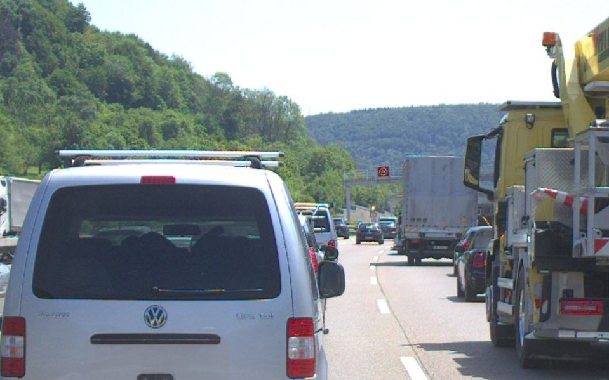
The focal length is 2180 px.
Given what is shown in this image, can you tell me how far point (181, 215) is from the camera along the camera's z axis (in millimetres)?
12717

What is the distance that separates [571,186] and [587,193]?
3.11ft

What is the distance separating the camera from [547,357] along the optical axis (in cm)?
2157

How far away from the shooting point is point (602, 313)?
1925cm

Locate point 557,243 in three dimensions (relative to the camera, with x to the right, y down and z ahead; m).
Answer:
(2.42, 0.51, 20.73)

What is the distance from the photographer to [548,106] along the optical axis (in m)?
26.7

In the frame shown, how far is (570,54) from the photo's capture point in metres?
26.1

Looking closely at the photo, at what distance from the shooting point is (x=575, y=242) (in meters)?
20.8

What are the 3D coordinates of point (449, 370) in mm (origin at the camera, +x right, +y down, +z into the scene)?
(1477, 1829, 22149)

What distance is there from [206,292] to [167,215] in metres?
2.14

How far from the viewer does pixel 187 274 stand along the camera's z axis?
424 inches

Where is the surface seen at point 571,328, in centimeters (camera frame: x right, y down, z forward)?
(257, 133, 2087)

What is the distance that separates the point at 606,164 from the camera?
21314 mm

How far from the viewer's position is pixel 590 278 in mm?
20900

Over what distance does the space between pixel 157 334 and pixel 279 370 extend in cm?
62

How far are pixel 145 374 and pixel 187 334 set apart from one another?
0.31 m

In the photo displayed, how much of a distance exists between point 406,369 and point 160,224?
1171 centimetres
